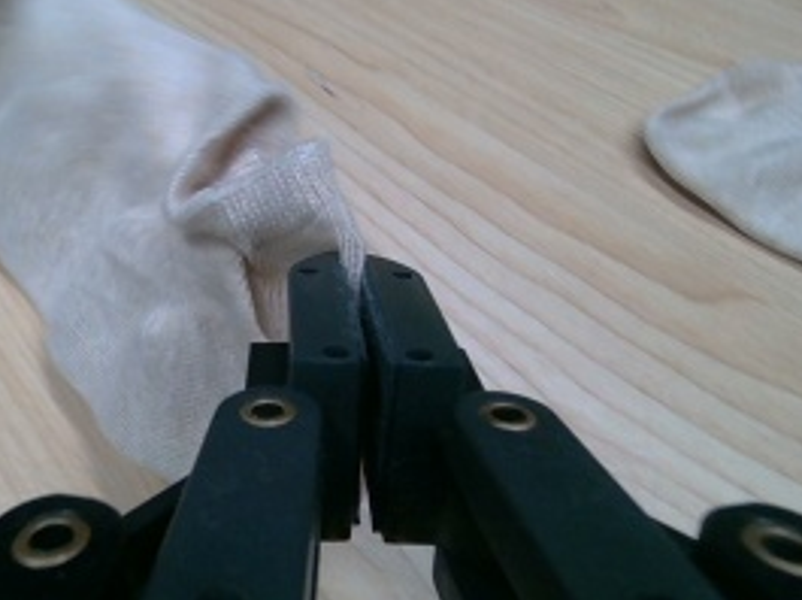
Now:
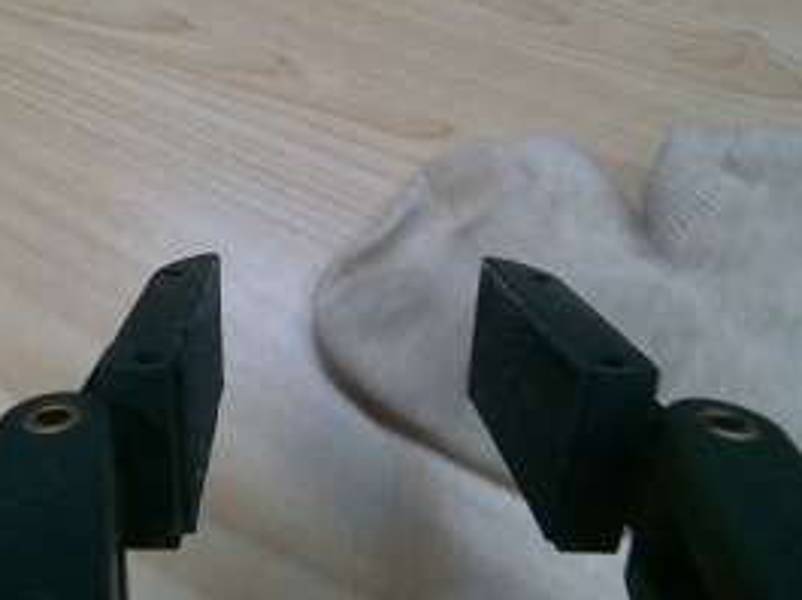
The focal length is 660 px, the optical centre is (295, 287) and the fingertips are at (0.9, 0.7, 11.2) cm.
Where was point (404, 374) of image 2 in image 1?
[710, 172]
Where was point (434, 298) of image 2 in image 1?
[736, 134]
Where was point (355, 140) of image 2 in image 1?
[661, 58]
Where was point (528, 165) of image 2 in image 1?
out of view
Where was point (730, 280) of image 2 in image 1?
out of view
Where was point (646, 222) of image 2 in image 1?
out of view
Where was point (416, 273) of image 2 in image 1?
[722, 121]
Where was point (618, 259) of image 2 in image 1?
out of view
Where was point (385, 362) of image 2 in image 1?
[696, 164]
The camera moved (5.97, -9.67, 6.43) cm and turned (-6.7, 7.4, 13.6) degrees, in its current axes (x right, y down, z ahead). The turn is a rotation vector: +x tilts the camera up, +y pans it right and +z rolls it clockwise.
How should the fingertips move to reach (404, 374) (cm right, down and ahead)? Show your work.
Same point in image 1: (710, 172)
Lens distortion: small
With the camera's turn undone = (710, 172) rotated by (6.7, -7.4, -13.6) degrees = (567, 19)
Disparity in y = 19 - 374 = -355 px
Pixels from centre = 19 - 287 = -268 px
Depth = (focal length * move down - pixels from centre * move ahead) / disparity = (660 * (-9.67) - (-268) * 6.43) / (-355) = (-6382.2 - (-1723.24)) / (-355) = -4658.96 / (-355) = 13.1 cm
Right of the camera = (x - centre x) * depth / focal length = (404 - 295) * 13.1 / 660 = 2.2 cm
Down from the camera = (y - centre y) * depth / focal length = (374 - 287) * 13.1 / 660 = 1.7 cm
Offset = (right, down, depth) - fingertips = (2.2, 1.7, 13.1) - (0.9, 0.7, 11.2) = (1.3, 1.0, 1.9) cm
If I closed now, would that point be between the fingertips? maybe
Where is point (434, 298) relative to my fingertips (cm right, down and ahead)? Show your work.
Same point in image 1: (736, 134)
Lens distortion: small
With the camera's turn undone = (736, 134) rotated by (6.7, -7.4, -13.6) degrees = (583, -24)
Disparity in y = -24 - 298 = -322 px
Pixels from centre = -24 - 287 = -311 px
Depth = (focal length * move down - pixels from centre * move ahead) / disparity = (660 * (-9.67) - (-311) * 6.43) / (-322) = (-6382.2 - (-1999.73)) / (-322) = -4382.47 / (-322) = 13.6 cm
Right of the camera = (x - centre x) * depth / focal length = (434 - 295) * 13.6 / 660 = 2.9 cm
Down from the camera = (y - centre y) * depth / focal length = (298 - 287) * 13.6 / 660 = 0.2 cm
Offset = (right, down, depth) - fingertips = (2.9, 0.2, 13.6) - (0.9, 0.7, 11.2) = (2.0, -0.5, 2.4) cm
If I closed now, would that point be between the fingertips? no
